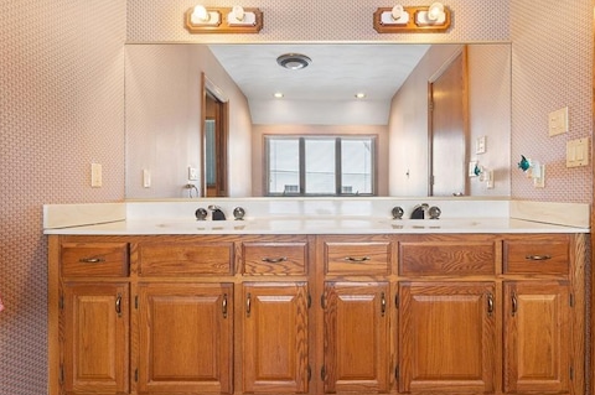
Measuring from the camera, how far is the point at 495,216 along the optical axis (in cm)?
228

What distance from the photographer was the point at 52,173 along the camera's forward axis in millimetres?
1834

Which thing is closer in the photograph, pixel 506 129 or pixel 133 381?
pixel 133 381

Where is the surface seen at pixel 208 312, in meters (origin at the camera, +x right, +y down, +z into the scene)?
(-0.36, 0.47, 1.74)

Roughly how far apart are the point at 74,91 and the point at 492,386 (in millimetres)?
2189

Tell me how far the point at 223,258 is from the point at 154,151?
3.12 ft

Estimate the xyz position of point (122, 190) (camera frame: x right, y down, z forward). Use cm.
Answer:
(-94, -4, 235)

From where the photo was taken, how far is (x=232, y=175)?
7.74 feet

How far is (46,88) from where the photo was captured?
5.82 ft

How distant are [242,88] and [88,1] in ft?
2.65

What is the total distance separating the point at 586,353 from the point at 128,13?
2729mm

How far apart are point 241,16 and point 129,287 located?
1.46m

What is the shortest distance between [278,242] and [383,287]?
1.53ft

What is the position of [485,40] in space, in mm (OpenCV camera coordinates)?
(1015, -849, 2289)

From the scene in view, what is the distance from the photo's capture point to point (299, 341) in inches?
68.1

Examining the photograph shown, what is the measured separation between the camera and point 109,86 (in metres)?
2.24

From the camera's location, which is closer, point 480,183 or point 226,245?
point 226,245

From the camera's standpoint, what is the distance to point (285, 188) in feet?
7.69

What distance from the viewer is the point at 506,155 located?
2288mm

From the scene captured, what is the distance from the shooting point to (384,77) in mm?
2342

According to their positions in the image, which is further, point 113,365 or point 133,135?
point 133,135
